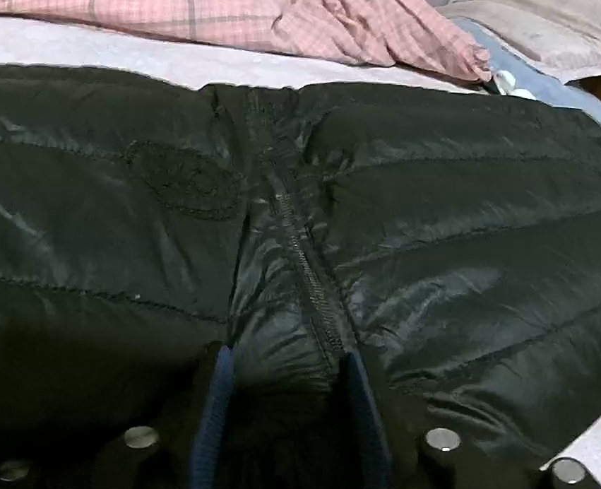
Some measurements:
The camera sees the black puffer jacket at <76, 227> at a depth of 4.1 in.
The point at <27, 28> appears at a camera distance of 14.5 in.
In the comparison between the point at <347, 223> and the point at <145, 309>, the closer to the camera is the point at <145, 309>.
As far as I can tell, the point at <335, 334> is 4.9 in from the camera.
The distance between the camera and the point at <337, 371> comes out to 4.7 in.
